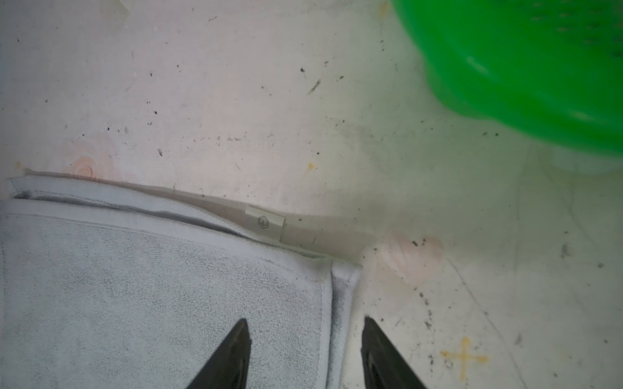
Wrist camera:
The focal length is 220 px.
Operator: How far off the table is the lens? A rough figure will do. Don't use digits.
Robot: One hundred fifty millimetres.
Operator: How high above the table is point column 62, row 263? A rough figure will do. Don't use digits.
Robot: Zero millimetres.
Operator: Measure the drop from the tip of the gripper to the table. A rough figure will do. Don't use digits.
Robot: Sixty-one millimetres.
